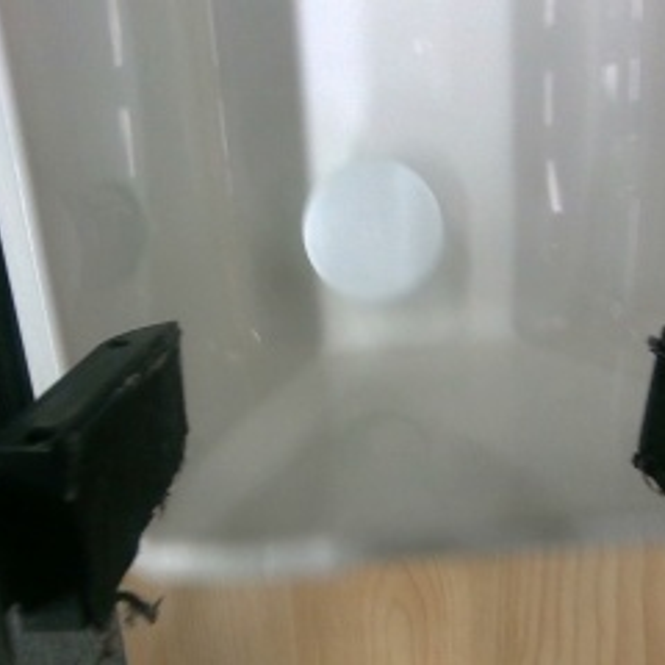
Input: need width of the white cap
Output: A grasp on the white cap requires a jaw opening of about 2.1 inches.
